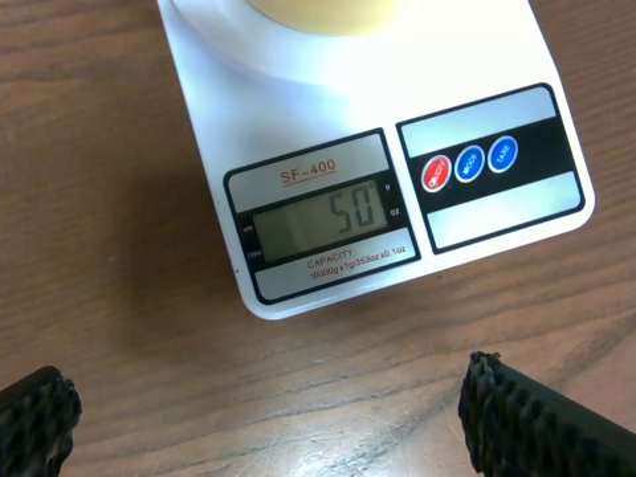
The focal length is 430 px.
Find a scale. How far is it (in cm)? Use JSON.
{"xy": [390, 145], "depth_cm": 17.5}
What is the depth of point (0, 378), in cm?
18.2
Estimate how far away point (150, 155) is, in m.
0.20
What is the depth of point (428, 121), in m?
0.17
